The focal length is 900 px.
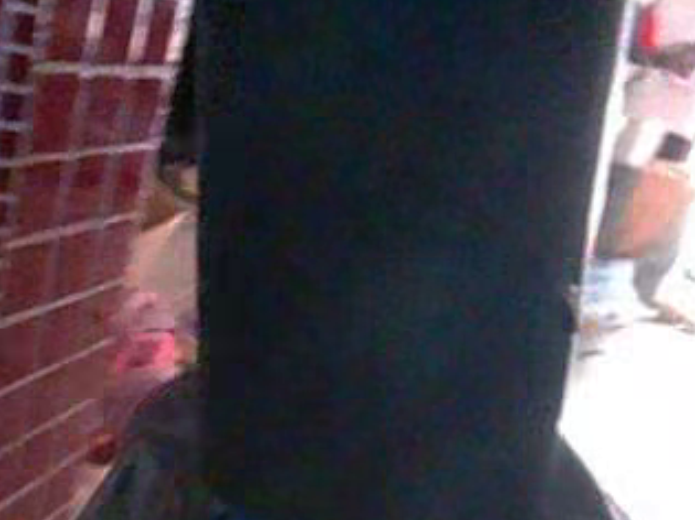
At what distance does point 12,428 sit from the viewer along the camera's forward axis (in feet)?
1.732

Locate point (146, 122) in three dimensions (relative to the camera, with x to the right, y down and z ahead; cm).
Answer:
(-12.5, -8.5, 56.2)

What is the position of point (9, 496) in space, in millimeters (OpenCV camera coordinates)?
(-219, 153, 555)

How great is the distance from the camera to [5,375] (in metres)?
0.497

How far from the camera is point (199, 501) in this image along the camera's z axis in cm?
6.5

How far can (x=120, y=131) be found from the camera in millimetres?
535

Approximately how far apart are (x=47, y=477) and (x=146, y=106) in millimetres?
264

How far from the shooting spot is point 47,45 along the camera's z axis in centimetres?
43.1

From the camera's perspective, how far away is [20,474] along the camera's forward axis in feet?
1.837

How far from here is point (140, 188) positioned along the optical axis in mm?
585

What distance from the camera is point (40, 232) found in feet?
1.591

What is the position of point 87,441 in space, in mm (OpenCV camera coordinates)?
(-193, 135, 645)

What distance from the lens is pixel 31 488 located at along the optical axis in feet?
1.906
